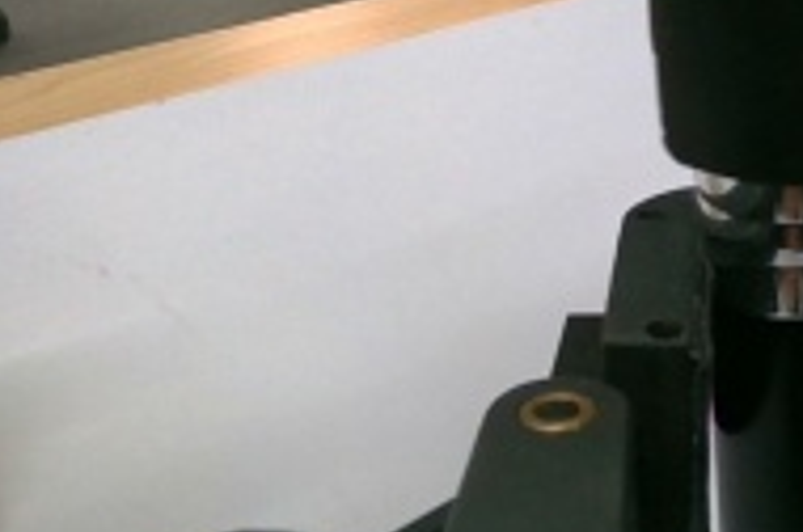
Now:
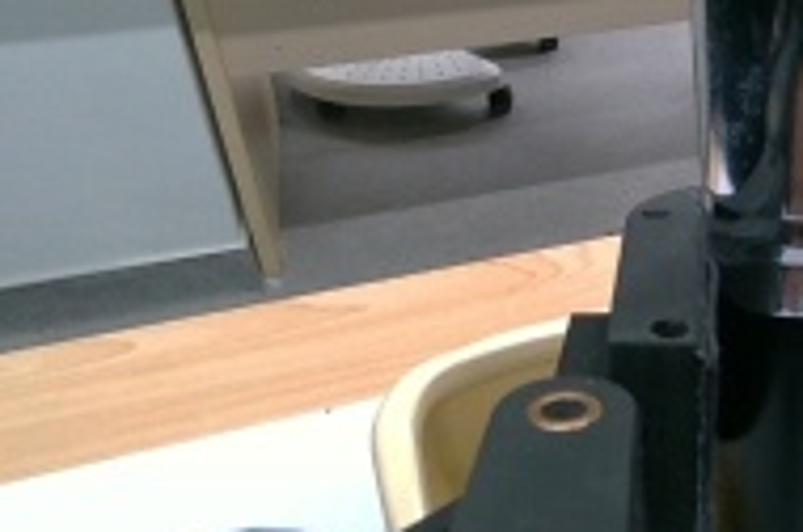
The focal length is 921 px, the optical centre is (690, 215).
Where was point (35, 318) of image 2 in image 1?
out of view
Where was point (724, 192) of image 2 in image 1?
on the gripper
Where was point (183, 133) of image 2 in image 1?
out of view
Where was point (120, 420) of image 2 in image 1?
out of view
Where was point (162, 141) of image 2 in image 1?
out of view
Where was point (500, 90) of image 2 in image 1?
out of view
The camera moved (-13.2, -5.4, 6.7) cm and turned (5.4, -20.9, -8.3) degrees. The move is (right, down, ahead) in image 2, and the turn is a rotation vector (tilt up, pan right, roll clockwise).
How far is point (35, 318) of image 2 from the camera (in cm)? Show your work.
Same point in image 1: out of view, so can't triangulate
Estimated depth: about 123.6 cm
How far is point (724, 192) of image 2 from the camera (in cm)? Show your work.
Same point in image 1: it moves with the camera, so can't triangulate
Estimated depth: about 8.7 cm
